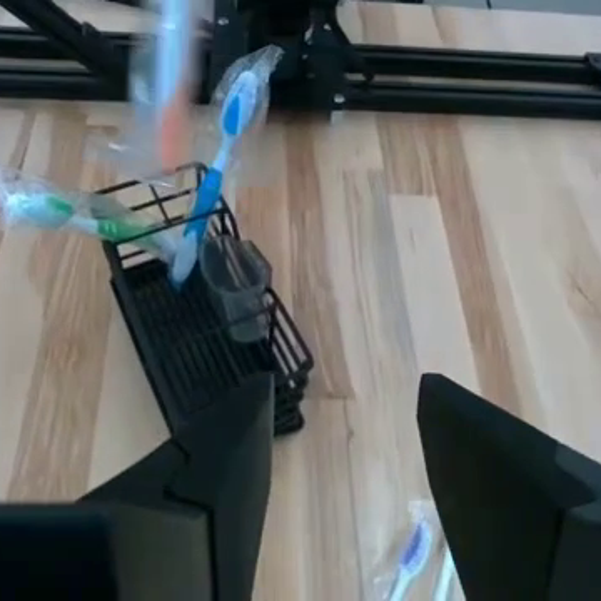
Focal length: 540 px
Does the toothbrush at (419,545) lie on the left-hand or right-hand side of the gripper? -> right
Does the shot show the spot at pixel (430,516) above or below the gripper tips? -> below
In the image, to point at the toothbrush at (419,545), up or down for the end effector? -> down
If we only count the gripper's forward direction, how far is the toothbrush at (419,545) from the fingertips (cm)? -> 15.9
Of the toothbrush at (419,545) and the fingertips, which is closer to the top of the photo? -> the fingertips
